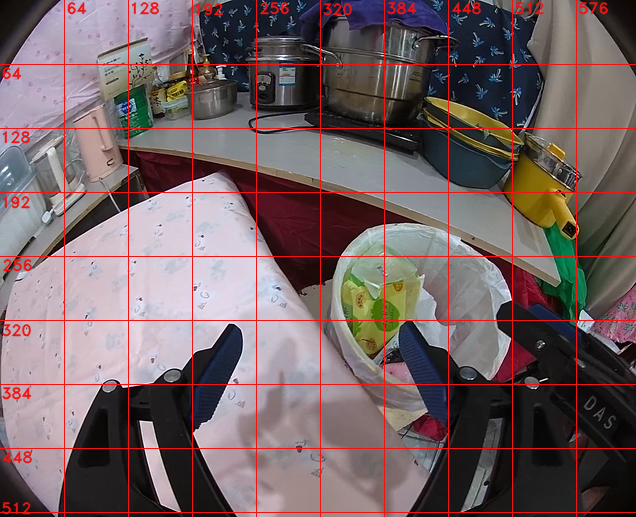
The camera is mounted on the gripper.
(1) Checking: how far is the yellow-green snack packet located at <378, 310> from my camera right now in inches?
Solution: ~12.8 in
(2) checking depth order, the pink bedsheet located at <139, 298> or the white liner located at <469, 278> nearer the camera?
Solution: the pink bedsheet
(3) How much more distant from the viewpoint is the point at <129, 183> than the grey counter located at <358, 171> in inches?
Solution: ~5.4 in
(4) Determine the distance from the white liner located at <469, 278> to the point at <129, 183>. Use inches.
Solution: ~34.7 in
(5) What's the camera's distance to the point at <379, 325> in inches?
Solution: ~12.8 in
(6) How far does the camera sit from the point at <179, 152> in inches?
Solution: ~19.1 in
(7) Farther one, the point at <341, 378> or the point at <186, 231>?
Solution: the point at <186, 231>
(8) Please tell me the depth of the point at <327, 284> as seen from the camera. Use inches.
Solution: ~22.8 in
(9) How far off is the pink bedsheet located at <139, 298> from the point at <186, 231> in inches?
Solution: ~5.1 in
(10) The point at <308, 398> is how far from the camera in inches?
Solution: ~7.9 in
